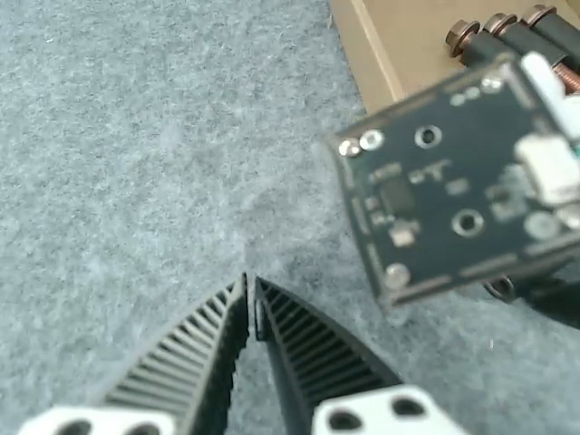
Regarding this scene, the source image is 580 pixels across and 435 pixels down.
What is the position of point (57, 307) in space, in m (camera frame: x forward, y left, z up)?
(0.174, 0.098, -0.037)

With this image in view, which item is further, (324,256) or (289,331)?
(324,256)

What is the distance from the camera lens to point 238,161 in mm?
193

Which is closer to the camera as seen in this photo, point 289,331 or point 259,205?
point 289,331

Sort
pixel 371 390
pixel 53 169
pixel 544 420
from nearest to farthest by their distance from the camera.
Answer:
pixel 371 390 → pixel 544 420 → pixel 53 169

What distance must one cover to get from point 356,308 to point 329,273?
0.059 feet

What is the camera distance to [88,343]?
0.547 ft

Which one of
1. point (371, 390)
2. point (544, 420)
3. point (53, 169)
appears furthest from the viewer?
point (53, 169)

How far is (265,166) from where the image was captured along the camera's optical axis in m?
0.191

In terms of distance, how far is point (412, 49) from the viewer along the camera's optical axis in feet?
0.710

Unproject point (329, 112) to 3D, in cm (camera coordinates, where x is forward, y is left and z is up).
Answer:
(20.1, -2.0, 5.3)

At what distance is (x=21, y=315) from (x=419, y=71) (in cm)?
21.8

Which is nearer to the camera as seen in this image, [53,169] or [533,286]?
[533,286]

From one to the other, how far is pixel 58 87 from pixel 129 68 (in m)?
0.039

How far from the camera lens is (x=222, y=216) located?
0.602ft

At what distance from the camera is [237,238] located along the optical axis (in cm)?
17.9

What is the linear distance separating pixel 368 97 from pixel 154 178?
107mm

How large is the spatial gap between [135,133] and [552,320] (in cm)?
20.1

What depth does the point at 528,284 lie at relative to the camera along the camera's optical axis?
147mm

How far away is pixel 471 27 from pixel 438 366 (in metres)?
0.161

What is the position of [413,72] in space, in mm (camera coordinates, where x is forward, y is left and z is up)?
(211, -64, 76)

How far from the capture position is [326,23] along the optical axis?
0.739 feet

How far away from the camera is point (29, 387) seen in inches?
6.37
